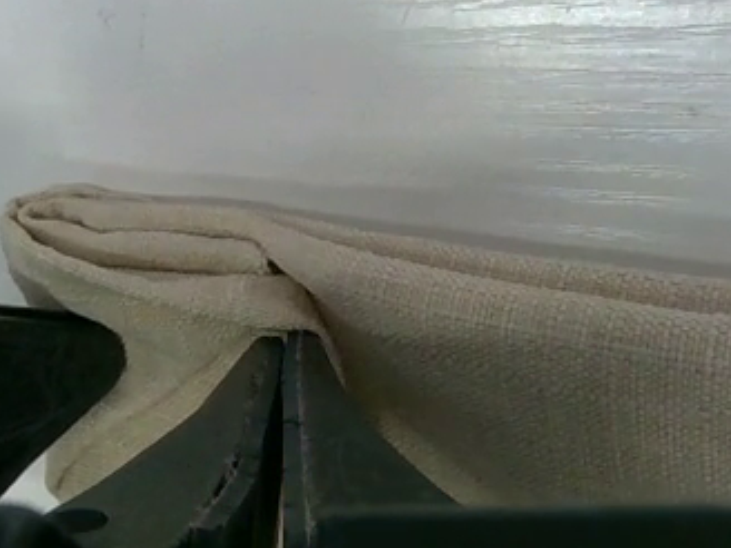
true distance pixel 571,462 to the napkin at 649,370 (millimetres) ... 20
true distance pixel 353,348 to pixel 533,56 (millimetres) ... 54
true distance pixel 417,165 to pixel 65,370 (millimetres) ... 82
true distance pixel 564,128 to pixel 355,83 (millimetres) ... 36
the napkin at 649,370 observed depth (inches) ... 4.6
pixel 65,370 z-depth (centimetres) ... 17.2
